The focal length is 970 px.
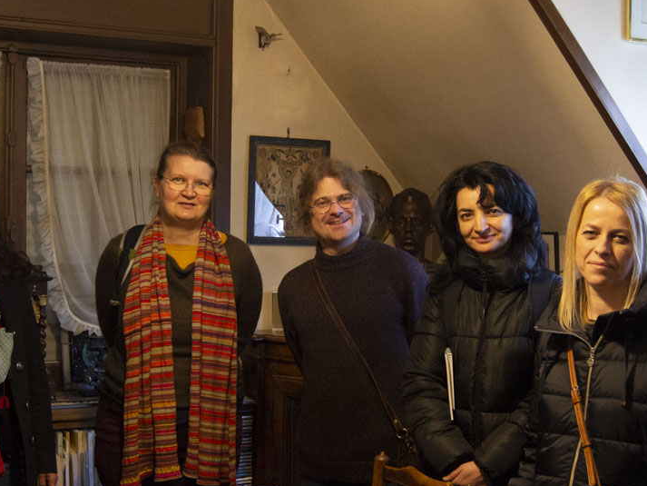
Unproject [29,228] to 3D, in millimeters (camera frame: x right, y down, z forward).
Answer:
(-1272, -63, 4204)

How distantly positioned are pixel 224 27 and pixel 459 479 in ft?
8.73

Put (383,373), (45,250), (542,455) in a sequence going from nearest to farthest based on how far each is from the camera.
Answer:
(542,455) < (383,373) < (45,250)

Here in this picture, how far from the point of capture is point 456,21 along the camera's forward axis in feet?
11.7

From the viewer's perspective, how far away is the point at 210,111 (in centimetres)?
428

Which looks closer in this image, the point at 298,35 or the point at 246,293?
the point at 246,293

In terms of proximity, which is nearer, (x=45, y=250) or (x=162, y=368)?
(x=162, y=368)

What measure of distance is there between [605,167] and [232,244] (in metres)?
1.42

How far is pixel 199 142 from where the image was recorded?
169 inches

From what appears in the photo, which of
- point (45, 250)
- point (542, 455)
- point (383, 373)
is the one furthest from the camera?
point (45, 250)

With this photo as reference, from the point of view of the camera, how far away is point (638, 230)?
2.05 m

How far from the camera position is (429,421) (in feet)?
7.71

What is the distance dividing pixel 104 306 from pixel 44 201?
1.32m

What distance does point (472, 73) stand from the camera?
3743 mm

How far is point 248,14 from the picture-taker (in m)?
4.44

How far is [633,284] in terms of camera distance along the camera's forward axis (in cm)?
204

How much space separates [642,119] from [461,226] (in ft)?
3.85

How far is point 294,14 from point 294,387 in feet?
5.53

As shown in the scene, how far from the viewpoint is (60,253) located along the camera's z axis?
4212mm

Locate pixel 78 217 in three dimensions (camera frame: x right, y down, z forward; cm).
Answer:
(-107, -11, 425)

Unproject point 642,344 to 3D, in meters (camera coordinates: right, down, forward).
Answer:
(0.65, 0.21, 1.98)

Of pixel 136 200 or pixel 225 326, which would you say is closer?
pixel 225 326

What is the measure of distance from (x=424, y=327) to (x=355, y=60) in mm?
2098
